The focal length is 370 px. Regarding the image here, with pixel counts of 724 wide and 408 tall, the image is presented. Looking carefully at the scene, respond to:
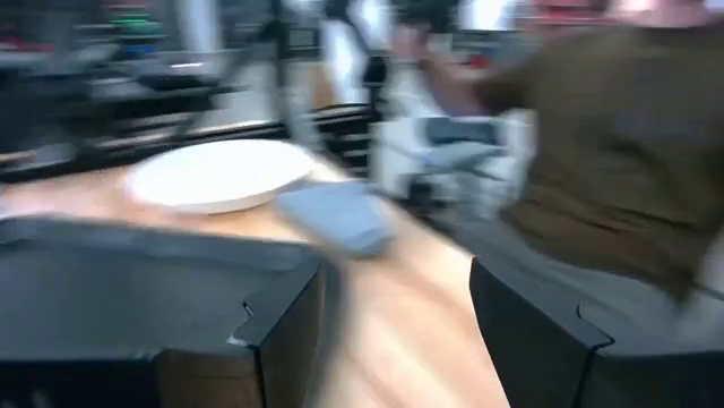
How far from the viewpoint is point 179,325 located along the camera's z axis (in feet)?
1.024

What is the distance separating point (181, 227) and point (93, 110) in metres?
0.371

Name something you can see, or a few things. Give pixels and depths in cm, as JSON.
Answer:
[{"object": "person", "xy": [598, 147], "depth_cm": 63.1}]

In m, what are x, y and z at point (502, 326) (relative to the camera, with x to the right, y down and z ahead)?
(0.033, 0.028, 0.087)

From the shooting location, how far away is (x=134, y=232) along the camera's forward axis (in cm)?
40.9

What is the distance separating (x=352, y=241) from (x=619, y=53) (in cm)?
55.3

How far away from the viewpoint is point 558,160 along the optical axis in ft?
2.275

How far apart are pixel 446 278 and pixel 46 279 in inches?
15.87

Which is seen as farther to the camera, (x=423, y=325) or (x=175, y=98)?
(x=175, y=98)

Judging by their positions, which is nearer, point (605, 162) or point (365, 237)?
point (365, 237)

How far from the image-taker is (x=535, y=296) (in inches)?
3.08

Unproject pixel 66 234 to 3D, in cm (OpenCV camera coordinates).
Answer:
(-34.7, 3.1, 42.0)

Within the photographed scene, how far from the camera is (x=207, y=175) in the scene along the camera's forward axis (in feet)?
1.983

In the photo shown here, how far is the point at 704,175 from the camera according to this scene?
1.787 feet

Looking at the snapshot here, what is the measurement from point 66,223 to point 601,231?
800mm

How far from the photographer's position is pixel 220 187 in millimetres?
565

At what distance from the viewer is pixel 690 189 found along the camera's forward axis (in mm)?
561

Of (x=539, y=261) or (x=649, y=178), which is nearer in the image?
(x=649, y=178)
